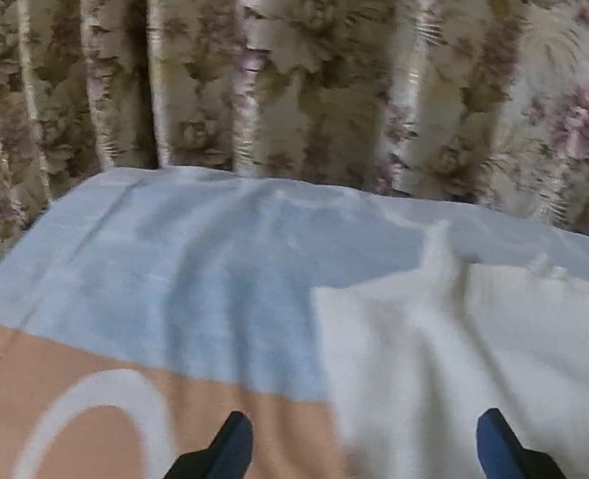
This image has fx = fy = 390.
Prompt: Quick one: depth of the point at <205, 93> in cm? Reply in plain English.
Response: Roughly 59.1 cm from the viewpoint.

Prompt: Compute the depth of the point at <43, 468> in camera coordinates. (in cm) Reply in plain English.
Response: Approximately 15.5 cm.

Prompt: Depth reading at the point at <158, 432> in cm? Reply in plain English.
Response: It's about 17.9 cm away.

Prompt: How far off is the point at <148, 39> from whoever took this picture in cm? Reply in plain English.
Response: About 52.8 cm.

Prompt: Find which of the point at <490, 272> and the point at <326, 181> lies farther from the camera. Reply in plain English.
Response: My answer is the point at <326, 181>.

Prompt: Please tell me the depth of the point at <204, 125> as seen from the camera. (in cm) Reply in plain English.
Response: The camera is 61.9 cm from the point at <204, 125>.

